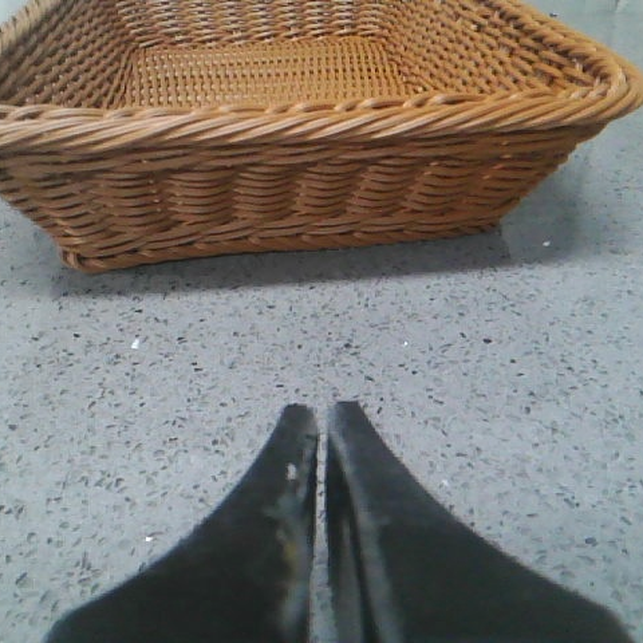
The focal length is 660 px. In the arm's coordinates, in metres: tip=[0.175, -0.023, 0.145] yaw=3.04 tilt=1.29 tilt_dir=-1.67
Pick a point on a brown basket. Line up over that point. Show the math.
Brown basket: pixel (279, 127)
Going straight down, the gripper lands at: (310, 606)
Offset right in the picture ≈ -0.011 m
Offset up in the picture ≈ 0.110 m
Picture right, in the arm's axes = (cos(yaw), sin(yaw)) = (cos(3.04), sin(3.04)) = (-0.995, 0.101)
Picture up, in the arm's axes = (-sin(yaw), cos(yaw)) = (-0.101, -0.995)
Move = offset right · picture right + offset up · picture up = -0.011 · (-0.995, 0.101) + 0.110 · (-0.101, -0.995) = (0.000, -0.111) m
Goal = tip + move = (0.175, -0.023) + (0.000, -0.111) = (0.175, -0.134) m
Length of the move = √(0.000² + (-0.111)²) = 0.111 m
Lined up to begin with (within 0.02 m)? 0.111 ≥ 0.02, so no
